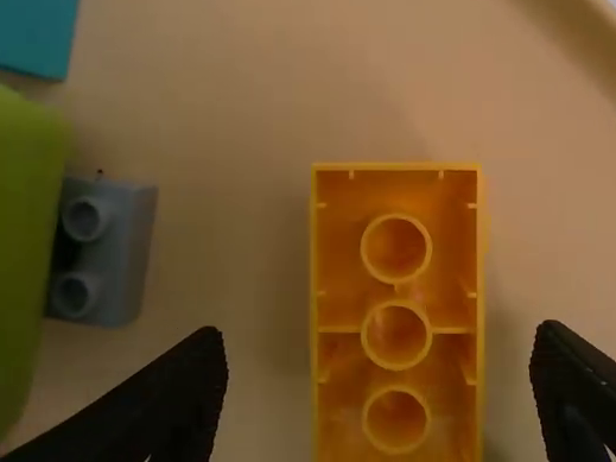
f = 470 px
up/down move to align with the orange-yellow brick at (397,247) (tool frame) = 2.1 cm up
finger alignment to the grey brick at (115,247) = 6.0 cm left and 1.3 cm up
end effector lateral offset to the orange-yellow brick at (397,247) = 0.3 cm right
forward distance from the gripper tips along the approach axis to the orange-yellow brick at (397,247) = 0.6 cm
